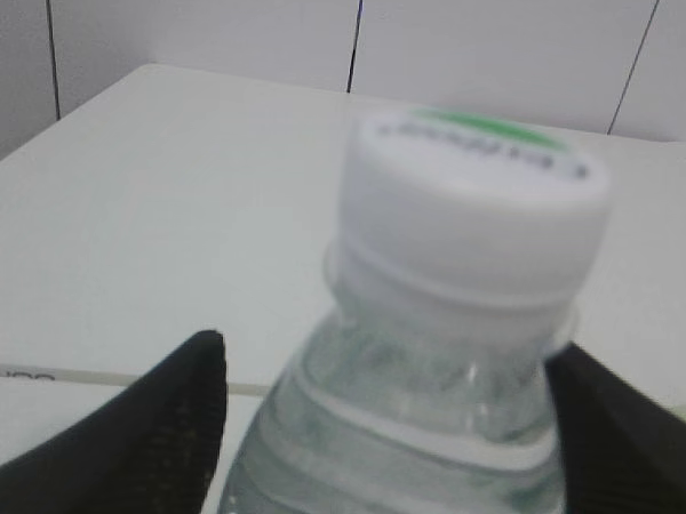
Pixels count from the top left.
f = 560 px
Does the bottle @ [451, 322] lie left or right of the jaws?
Right, that's it.
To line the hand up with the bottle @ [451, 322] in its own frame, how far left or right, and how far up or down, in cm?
Shift 4.8 centimetres right and 11.0 centimetres down.
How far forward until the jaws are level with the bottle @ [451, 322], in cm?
It's 20.0 centimetres.
